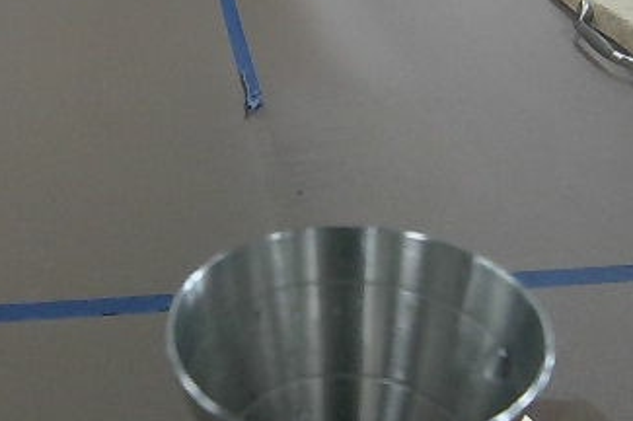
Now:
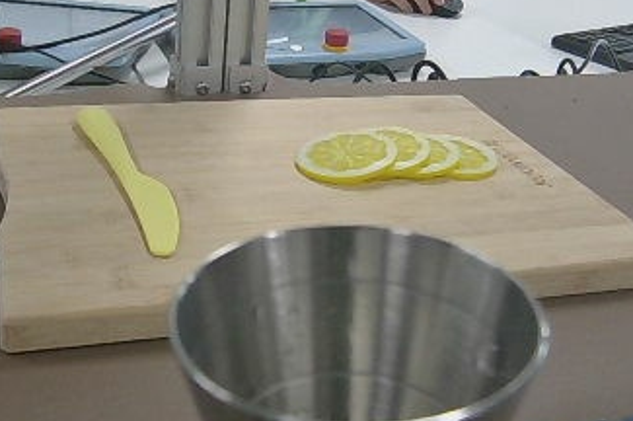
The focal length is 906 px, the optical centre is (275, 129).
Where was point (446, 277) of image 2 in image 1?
moved
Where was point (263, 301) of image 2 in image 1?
moved
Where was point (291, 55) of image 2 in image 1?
out of view
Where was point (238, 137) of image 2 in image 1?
out of view
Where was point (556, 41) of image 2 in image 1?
out of view
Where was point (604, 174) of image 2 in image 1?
out of view
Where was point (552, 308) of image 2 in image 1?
out of view
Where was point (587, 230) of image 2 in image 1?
out of view
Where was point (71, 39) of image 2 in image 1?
out of view
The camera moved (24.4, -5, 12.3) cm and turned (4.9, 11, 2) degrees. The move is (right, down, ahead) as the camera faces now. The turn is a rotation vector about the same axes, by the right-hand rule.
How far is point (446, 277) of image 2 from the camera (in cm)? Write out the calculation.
Same point in image 1: it moved, so can't triangulate
Depth by eye ≈ 16.2 cm
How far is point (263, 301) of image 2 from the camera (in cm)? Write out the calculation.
Same point in image 1: it moved, so can't triangulate
Depth by eye ≈ 16.3 cm
